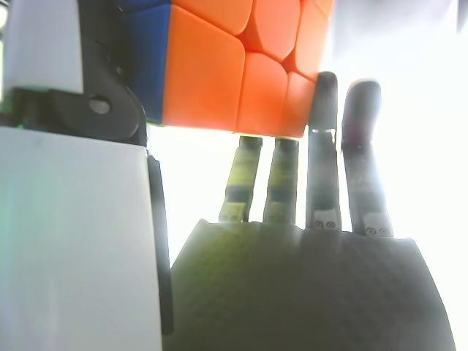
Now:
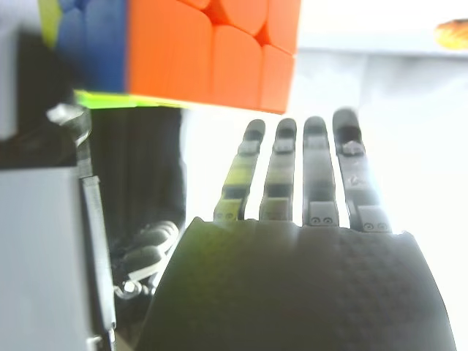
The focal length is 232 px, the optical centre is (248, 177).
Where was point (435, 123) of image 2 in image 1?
[416, 62]
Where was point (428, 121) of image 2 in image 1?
[408, 60]
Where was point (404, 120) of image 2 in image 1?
[384, 64]
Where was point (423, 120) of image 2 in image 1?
[403, 60]
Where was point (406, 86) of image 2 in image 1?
[382, 28]
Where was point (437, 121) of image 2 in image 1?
[418, 59]
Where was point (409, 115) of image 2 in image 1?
[388, 58]
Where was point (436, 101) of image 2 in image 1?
[414, 38]
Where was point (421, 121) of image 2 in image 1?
[401, 62]
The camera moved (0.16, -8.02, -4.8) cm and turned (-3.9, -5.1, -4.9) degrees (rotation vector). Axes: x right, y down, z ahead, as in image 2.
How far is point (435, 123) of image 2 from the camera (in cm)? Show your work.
Same point in image 1: (416, 62)
Lens distortion: too large to triangulate
Depth ≈ 32.3 cm
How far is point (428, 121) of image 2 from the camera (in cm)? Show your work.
Same point in image 1: (408, 60)
Lens distortion: too large to triangulate
Depth ≈ 32.7 cm
